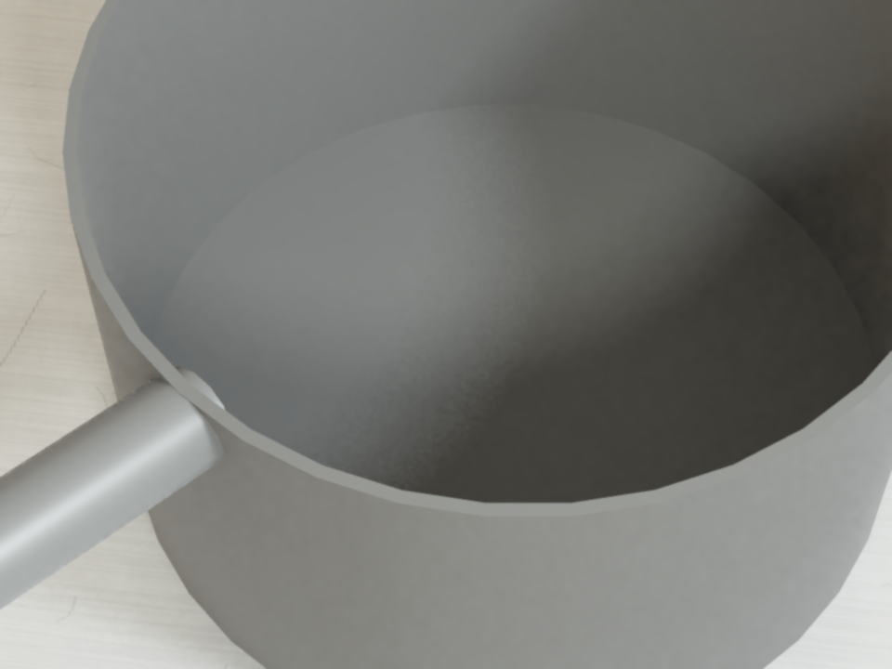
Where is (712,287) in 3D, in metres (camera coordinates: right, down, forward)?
(0.070, -0.012, 0.668)

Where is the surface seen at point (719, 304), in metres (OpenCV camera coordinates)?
(0.071, -0.008, 0.665)

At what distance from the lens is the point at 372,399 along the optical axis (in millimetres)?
649

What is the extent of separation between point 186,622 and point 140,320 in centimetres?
7.9

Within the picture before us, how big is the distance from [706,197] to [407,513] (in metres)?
0.207

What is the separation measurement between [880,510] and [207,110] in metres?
0.196

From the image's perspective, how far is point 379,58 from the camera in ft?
2.219

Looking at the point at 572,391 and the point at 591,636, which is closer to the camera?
the point at 591,636

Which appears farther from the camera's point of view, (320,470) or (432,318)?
(432,318)

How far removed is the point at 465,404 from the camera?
2.125ft

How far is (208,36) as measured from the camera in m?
0.625

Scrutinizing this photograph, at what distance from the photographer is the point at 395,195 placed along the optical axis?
685 mm

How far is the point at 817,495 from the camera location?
541mm

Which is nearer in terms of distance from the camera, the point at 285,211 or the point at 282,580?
the point at 282,580

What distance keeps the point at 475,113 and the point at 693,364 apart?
0.326 ft

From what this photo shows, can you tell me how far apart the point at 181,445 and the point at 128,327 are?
0.030 metres

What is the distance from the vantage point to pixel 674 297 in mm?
666

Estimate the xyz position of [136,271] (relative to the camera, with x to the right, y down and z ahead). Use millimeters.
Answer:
(-77, -16, 631)

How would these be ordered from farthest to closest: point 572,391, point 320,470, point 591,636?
1. point 572,391
2. point 591,636
3. point 320,470

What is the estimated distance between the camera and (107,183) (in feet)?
1.947

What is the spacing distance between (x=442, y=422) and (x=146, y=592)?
86 millimetres

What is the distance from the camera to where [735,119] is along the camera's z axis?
2.209ft

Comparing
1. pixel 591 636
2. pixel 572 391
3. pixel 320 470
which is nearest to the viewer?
pixel 320 470
